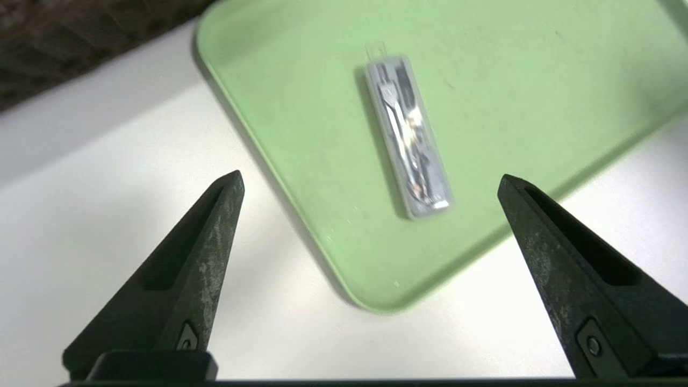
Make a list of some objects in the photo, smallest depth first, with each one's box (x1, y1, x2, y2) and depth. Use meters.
- dark brown woven basket: [0, 0, 212, 111]; 0.199 m
- green tray: [197, 0, 688, 313]; 0.286 m

